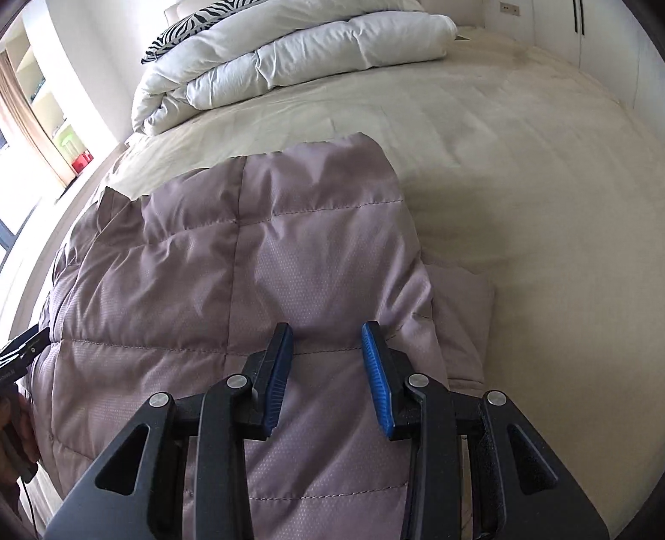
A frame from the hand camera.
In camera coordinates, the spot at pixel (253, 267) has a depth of 5 in.
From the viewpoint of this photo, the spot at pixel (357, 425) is 4 in away.
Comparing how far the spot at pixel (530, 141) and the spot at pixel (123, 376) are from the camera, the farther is the spot at pixel (530, 141).
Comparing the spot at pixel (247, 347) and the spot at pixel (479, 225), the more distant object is the spot at pixel (479, 225).
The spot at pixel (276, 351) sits 4 in from the camera.
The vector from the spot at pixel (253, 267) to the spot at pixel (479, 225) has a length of 7 in.
